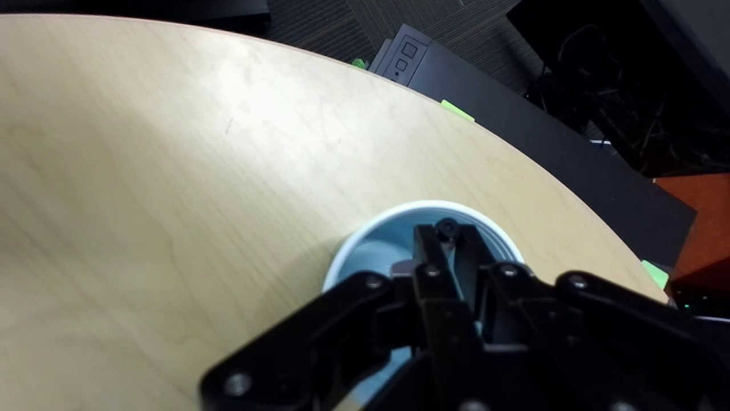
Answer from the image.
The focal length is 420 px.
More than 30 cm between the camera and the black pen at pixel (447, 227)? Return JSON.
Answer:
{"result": false}
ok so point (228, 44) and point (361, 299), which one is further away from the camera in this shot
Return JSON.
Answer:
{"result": "point (228, 44)"}
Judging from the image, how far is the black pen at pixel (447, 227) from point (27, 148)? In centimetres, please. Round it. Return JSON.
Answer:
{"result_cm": 25}
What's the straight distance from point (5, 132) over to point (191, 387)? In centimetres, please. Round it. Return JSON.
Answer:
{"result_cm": 19}
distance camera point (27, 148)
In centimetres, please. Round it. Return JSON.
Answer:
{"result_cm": 25}
